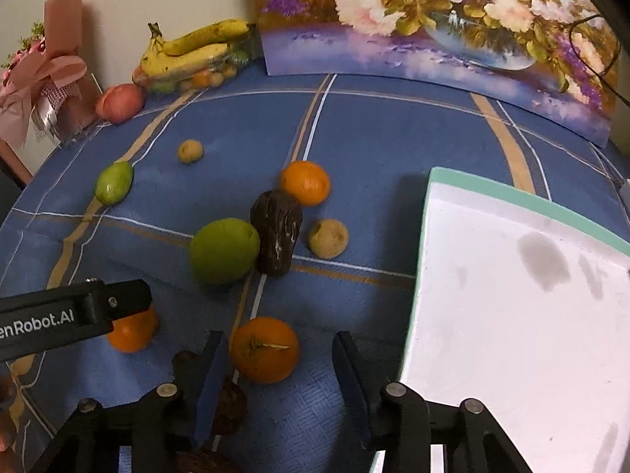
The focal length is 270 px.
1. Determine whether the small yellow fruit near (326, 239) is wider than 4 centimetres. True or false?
False
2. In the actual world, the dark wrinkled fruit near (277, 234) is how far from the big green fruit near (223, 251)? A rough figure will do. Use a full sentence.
The 3D distance between the dark wrinkled fruit near (277, 234) and the big green fruit near (223, 251) comes to 3 centimetres.
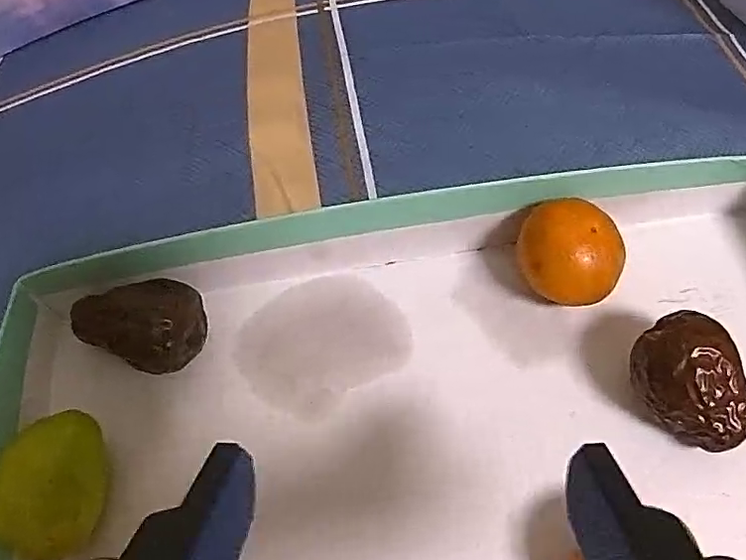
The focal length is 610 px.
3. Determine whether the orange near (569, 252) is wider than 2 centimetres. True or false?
True
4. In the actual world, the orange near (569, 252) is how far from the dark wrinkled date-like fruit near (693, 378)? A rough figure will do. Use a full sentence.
The 3D distance between the orange near (569, 252) and the dark wrinkled date-like fruit near (693, 378) comes to 5 centimetres.
